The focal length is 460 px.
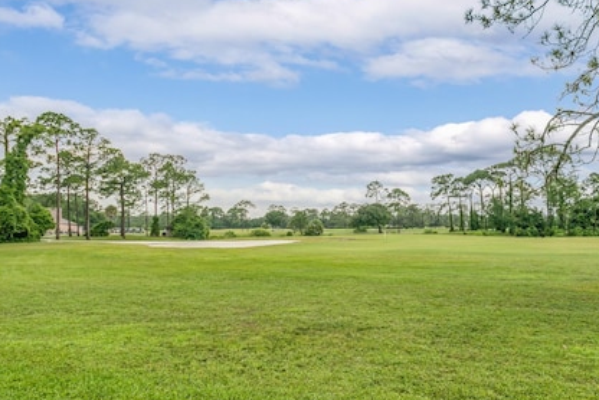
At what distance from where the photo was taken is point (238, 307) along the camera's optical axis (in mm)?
9064

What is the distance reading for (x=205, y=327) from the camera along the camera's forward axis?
7.34m

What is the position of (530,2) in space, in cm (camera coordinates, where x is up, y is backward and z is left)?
(426, -934, -498)

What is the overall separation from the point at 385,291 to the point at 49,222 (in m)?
38.9

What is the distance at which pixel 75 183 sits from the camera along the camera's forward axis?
53.1 metres

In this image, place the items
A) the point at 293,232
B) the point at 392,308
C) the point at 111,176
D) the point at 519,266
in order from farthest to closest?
the point at 293,232 > the point at 111,176 > the point at 519,266 > the point at 392,308

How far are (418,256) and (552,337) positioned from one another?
1685 cm

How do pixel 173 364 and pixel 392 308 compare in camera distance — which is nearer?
pixel 173 364

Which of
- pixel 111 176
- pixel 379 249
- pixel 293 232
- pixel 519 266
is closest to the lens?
pixel 519 266

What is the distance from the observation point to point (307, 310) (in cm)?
861

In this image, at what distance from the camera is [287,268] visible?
16806 millimetres

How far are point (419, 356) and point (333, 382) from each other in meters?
1.38

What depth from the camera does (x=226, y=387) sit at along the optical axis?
14.8 ft

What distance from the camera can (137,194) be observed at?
58.7m

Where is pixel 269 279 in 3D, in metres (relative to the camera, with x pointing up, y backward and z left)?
(-2.29, -13.39, 0.78)

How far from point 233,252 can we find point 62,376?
883 inches

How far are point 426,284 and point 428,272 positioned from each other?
10.3 ft

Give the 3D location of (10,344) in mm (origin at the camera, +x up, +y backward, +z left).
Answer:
(-1874, -6495, 3683)

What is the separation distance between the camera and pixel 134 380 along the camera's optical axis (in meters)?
4.83

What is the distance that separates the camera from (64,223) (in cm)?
8132

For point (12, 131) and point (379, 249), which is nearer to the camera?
point (379, 249)

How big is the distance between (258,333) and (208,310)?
226 centimetres

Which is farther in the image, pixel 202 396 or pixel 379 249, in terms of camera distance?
pixel 379 249
